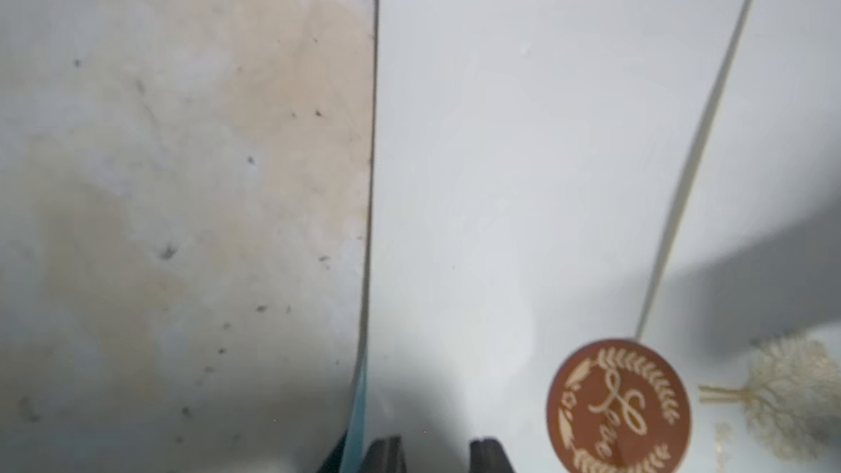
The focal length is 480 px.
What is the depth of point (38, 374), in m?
0.07
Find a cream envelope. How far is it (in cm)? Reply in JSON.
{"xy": [556, 20], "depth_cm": 12.1}
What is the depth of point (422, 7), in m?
0.11
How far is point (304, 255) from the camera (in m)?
0.10
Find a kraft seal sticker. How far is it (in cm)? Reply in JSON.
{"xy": [617, 395], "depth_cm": 11.4}
